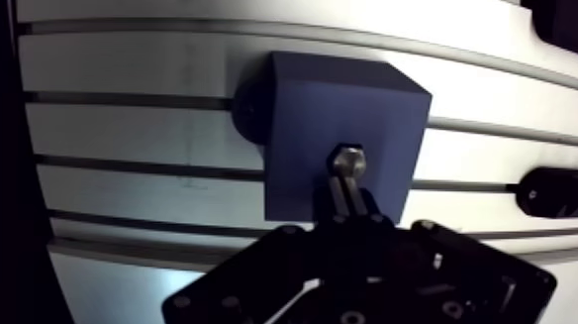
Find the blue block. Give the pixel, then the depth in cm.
column 301, row 115, 16.9 centimetres
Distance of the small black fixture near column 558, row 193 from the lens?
Roughly 26.2 centimetres.
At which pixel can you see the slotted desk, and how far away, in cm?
column 152, row 69, 22.3 centimetres
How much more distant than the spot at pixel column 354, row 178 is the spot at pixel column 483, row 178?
Roughly 9.8 centimetres.
